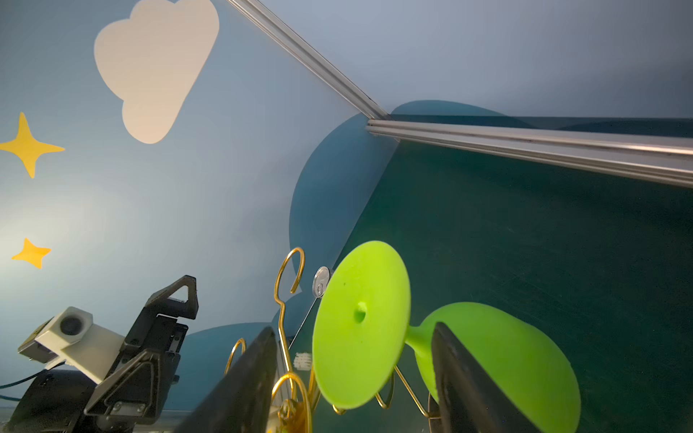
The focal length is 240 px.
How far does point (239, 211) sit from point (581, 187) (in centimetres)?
68.4

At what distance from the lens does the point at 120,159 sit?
0.52 meters

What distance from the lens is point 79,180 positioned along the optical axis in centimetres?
50.4

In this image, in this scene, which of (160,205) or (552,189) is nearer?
(552,189)

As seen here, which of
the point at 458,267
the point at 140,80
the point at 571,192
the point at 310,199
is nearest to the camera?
the point at 571,192

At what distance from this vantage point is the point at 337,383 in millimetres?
114

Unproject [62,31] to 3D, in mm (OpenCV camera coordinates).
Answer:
(-520, -281, 439)

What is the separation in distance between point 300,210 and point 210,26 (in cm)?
45.0

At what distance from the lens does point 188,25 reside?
0.50 m

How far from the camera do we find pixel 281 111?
0.62 m

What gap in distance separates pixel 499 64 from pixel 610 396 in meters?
0.35

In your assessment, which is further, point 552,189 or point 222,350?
point 222,350

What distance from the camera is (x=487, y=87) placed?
0.35 meters

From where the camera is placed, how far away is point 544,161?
321mm

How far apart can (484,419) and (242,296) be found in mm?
778

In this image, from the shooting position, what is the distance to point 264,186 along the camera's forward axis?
0.66 meters

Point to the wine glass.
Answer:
[360, 326]

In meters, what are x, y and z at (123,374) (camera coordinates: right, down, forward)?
(-0.231, 0.170, 0.250)
